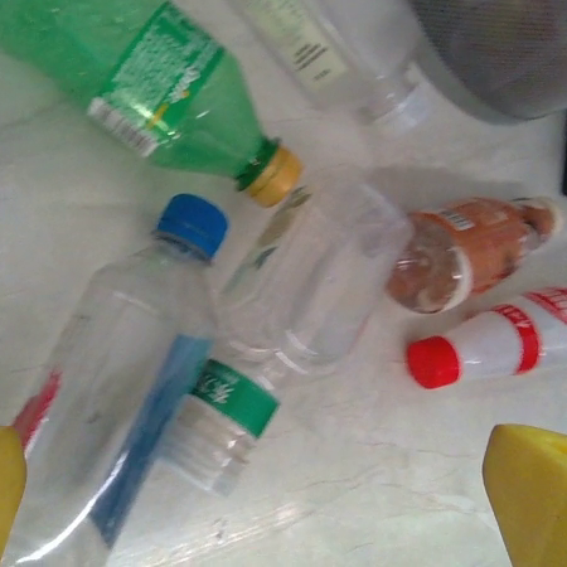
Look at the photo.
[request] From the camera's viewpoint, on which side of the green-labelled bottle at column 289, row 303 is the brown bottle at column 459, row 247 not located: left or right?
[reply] Left
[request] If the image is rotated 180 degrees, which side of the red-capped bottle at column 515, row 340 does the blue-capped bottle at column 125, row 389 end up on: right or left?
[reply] Right
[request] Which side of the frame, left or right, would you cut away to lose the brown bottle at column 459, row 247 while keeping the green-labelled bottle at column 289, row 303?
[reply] Right
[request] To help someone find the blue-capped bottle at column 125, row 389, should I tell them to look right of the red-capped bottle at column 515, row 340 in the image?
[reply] No
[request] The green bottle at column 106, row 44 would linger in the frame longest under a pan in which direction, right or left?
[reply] Left
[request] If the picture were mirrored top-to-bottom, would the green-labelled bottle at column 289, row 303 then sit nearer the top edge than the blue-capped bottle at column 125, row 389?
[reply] No
